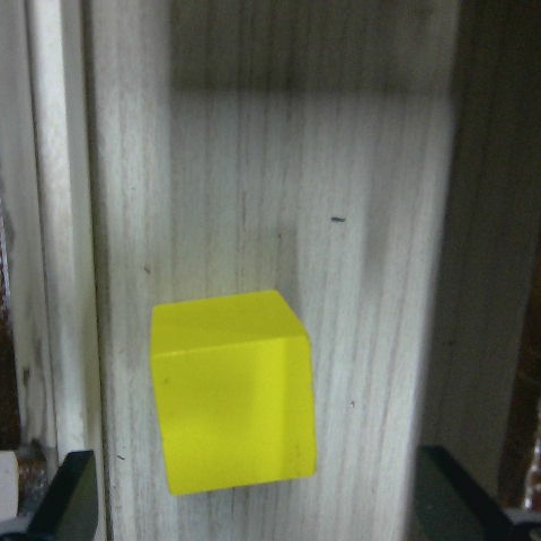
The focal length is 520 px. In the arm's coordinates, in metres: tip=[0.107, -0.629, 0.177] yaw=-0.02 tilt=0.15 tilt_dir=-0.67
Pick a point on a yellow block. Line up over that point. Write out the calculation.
Yellow block: at (229, 355)
Where the gripper would land: (248, 449)
Error right in the picture: about -0.006 m
Error up in the picture: about 0.032 m
Picture right, in the arm's axes = (cos(yaw), sin(yaw)) = (cos(-0.02), sin(-0.02)) = (1.000, -0.020)
Picture up, in the arm's axes = (-sin(yaw), cos(yaw)) = (0.020, 1.000)
Move = error right * picture right + error up * picture up = -0.006 * (1.000, -0.020) + 0.032 * (0.020, 1.000) = (-0.005, 0.032) m
Target = tip + move = (0.107, -0.629) + (-0.005, 0.032) = (0.102, -0.597) m
Length of the move = sqrt((-0.005)^2 + 0.032^2) = 0.032 m
Lined up already (within 0.02 m)? 0.032 >= 0.02, so no
